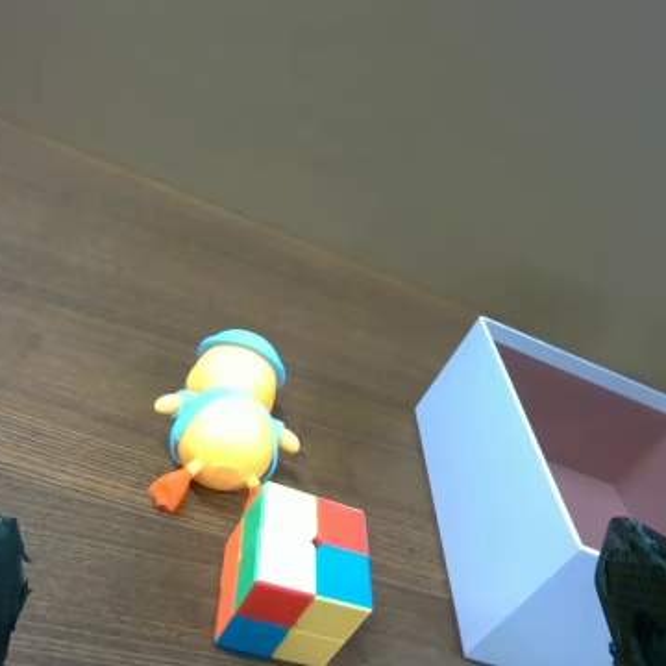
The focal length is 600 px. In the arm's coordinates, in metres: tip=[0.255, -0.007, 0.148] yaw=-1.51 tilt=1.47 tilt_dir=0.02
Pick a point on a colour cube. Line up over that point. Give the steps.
Colour cube: pixel (295, 598)
Where the gripper would land: below the image
Gap right in the image ≈ 0.046 m
Gap up in the image ≈ 0.075 m
Image right, in the arm's axes = (cos(yaw), sin(yaw)) = (cos(-1.51), sin(-1.51)) = (0.061, -0.998)
Image up, in the arm's axes = (-sin(yaw), cos(yaw)) = (0.998, 0.061)
Move = gap right * image right + gap up * image up = 0.046 * (0.061, -0.998) + 0.075 * (0.998, 0.061) = (0.078, -0.041) m
Target = tip + move = (0.255, -0.007) + (0.078, -0.041) = (0.333, -0.048) m
Distance to move = sqrt(0.078^2 + (-0.041)^2) = 0.088 m
Lined up before moving (within 0.02 m)? 0.088 >= 0.02, so no
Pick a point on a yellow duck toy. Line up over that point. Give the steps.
Yellow duck toy: pixel (228, 437)
Where the gripper would land: below the image
Gap right in the image ≈ 0.011 m
Gap up in the image ≈ 0.157 m
Image right, in the arm's axes = (cos(yaw), sin(yaw)) = (cos(-1.51), sin(-1.51)) = (0.061, -0.998)
Image up, in the arm's axes = (-sin(yaw), cos(yaw)) = (0.998, 0.061)
Move = gap right * image right + gap up * image up = 0.011 * (0.061, -0.998) + 0.157 * (0.998, 0.061) = (0.157, -0.001) m
Target = tip + move = (0.255, -0.007) + (0.157, -0.001) = (0.412, -0.008) m
Distance to move = sqrt(0.157^2 + (-0.001)^2) = 0.157 m
Lined up before moving (within 0.02 m)? 0.157 >= 0.02, so no
